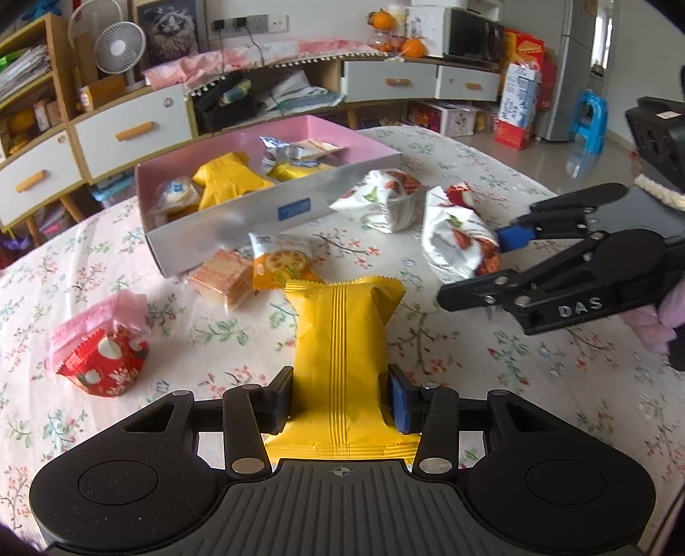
- In this picture, how far from the camera is the red-and-pink packet at pixel x=102, y=346?
- ~13.6 cm.
- Identify the one closer to the camera: the pink box at pixel x=274, y=214 or the orange cracker packet at pixel x=281, y=265.
- The orange cracker packet.
- which one closer to camera, the yellow snack packet at pixel x=343, y=333 or the wafer packet at pixel x=225, y=279?
- The yellow snack packet.
- How much depth separates the spot at x=229, y=99 from the spot at x=450, y=87?
- ~36.4 cm.
- What's the z-distance of the spot at x=307, y=179 from the camera?
- ~25.7 cm.
- Is the spot at x=175, y=298 less than 40 cm from the camera? Write 1 for yes and 0 for no.
- 1
- Report the point-to-point distance between the yellow snack packet at pixel x=343, y=333 and the wafer packet at pixel x=225, y=279.
- ~11.1 cm.
